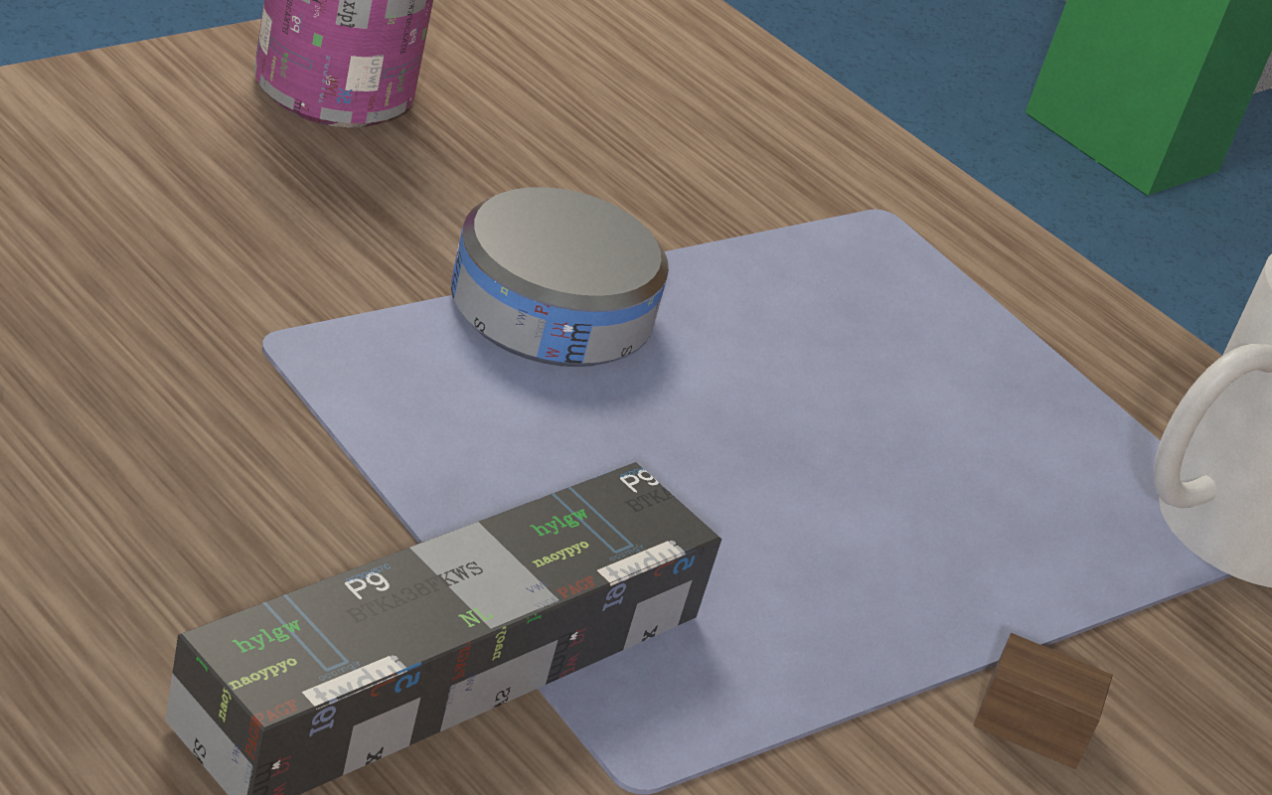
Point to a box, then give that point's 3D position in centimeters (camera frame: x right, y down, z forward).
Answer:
[435,633], at (-6.3, 7.4, 71.3)

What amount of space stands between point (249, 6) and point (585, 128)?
1.37 m

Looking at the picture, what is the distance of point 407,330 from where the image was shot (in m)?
0.91

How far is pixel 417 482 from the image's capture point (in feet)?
2.73

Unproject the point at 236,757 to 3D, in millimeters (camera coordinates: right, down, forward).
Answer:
(-119, 107, 681)

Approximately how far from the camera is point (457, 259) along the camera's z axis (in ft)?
3.01

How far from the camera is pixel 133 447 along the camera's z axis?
2.671 feet

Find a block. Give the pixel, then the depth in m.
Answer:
(1043,701), 0.781 m

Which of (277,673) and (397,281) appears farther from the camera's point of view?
(397,281)

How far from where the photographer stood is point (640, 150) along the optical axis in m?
1.06

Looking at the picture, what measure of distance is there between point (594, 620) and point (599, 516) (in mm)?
39

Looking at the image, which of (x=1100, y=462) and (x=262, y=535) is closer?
(x=262, y=535)

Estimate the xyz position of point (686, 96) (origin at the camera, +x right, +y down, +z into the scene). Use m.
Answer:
(0.025, -0.147, 1.117)

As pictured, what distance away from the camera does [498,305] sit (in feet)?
2.94

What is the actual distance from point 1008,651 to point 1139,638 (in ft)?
0.28

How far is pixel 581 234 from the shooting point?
92.5 cm

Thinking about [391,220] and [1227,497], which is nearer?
[1227,497]

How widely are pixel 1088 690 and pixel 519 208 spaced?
1.003ft

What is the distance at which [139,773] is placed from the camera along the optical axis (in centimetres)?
69.4
